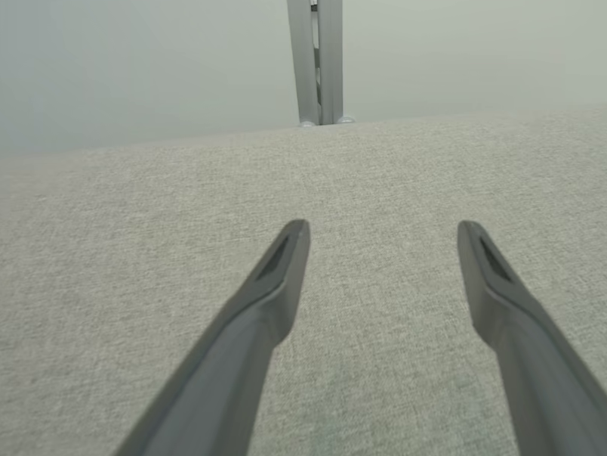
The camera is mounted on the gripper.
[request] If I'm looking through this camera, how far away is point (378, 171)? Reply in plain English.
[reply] Seen from the camera, point (378, 171) lies at a depth of 9.9 in.
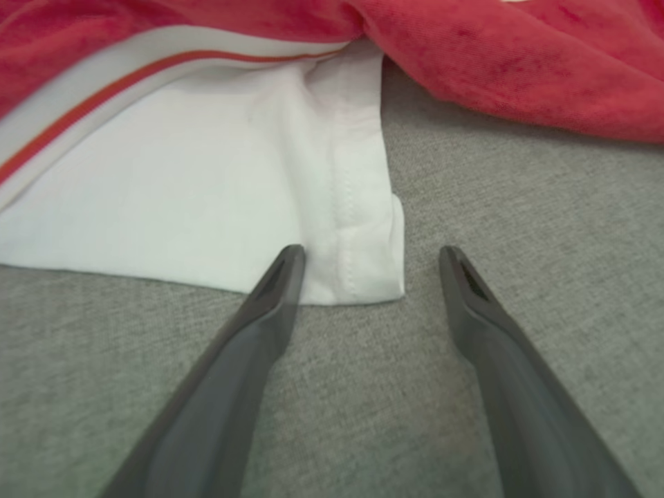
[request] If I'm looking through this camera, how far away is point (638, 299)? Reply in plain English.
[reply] Seen from the camera, point (638, 299) lies at a depth of 3.6 in.
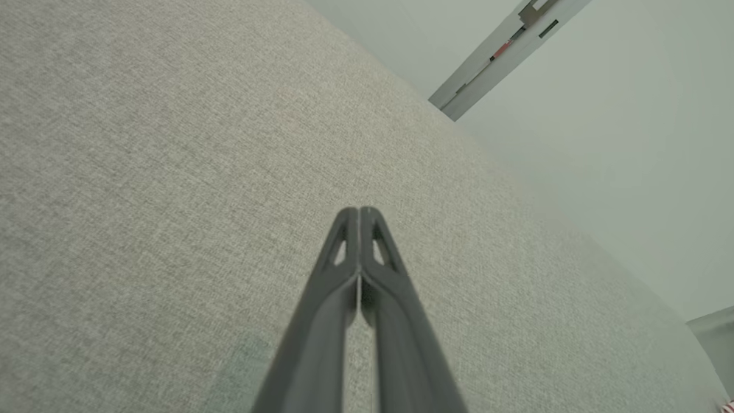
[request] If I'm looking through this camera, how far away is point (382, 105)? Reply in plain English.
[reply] Seen from the camera, point (382, 105) lies at a depth of 12.6 in.
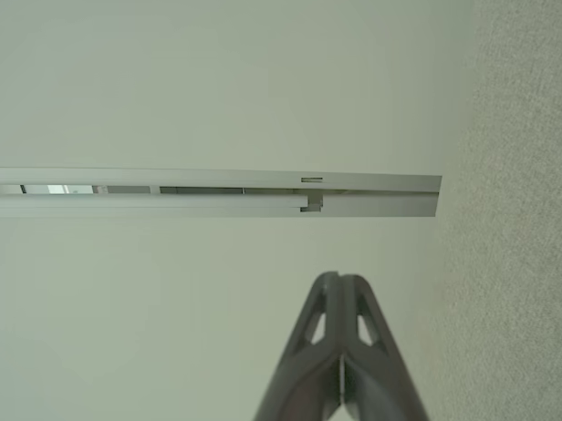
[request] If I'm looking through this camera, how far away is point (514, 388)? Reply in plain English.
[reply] Seen from the camera, point (514, 388) lies at a depth of 9.6 in.
